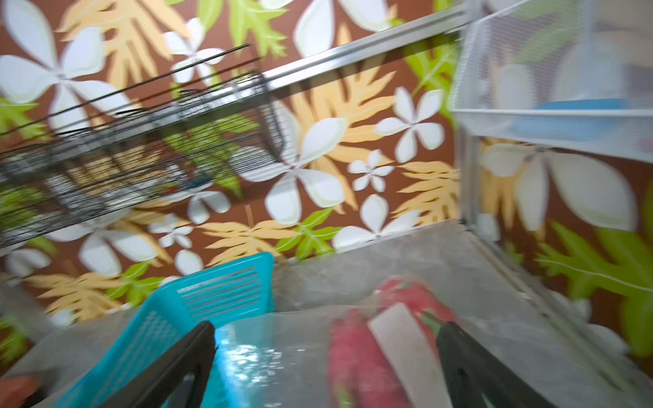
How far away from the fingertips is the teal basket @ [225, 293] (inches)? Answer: ~17.7 in
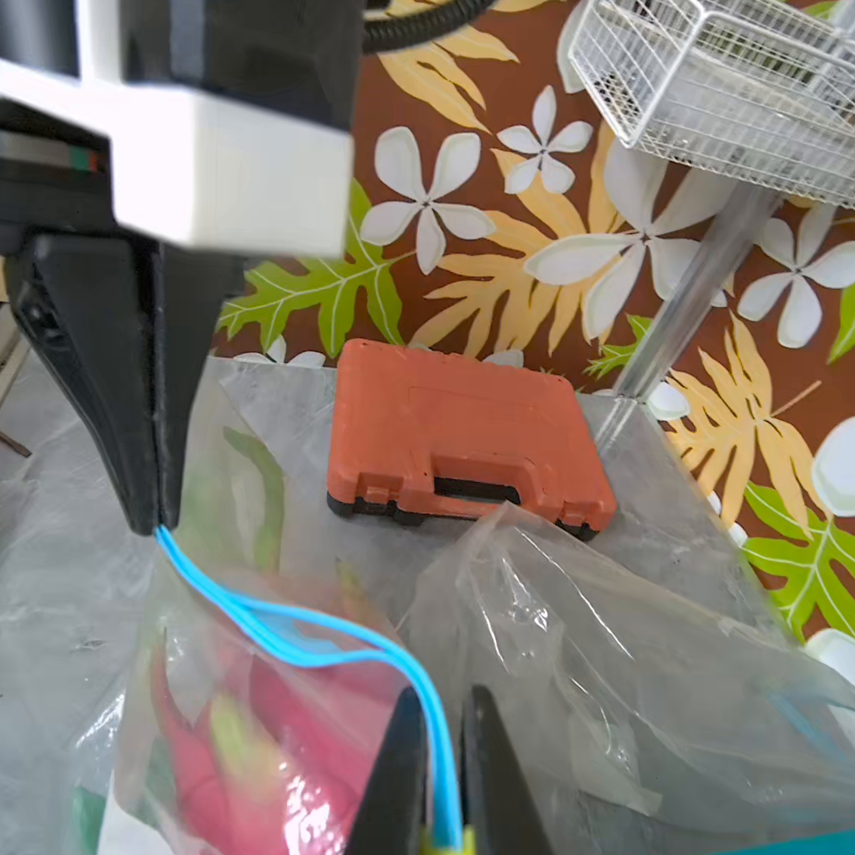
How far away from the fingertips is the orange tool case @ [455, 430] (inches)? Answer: ~15.9 in
